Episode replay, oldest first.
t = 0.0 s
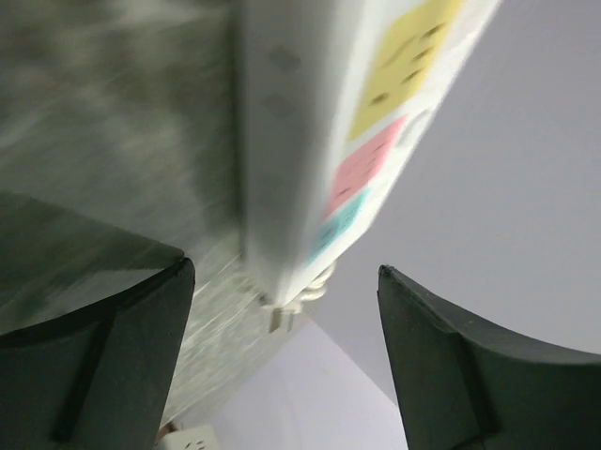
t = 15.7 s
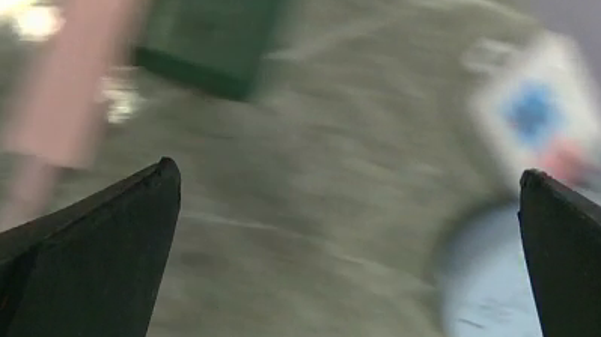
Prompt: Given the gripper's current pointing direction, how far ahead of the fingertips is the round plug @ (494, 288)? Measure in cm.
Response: 6 cm.

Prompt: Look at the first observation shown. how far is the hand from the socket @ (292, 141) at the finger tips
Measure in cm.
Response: It's 7 cm.

